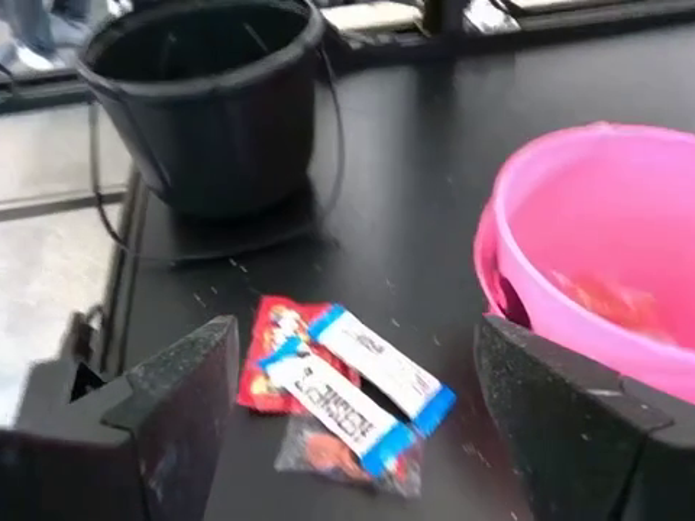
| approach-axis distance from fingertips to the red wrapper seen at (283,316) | 7.3 inches |
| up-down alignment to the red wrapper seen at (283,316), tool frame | down 3.6 inches |
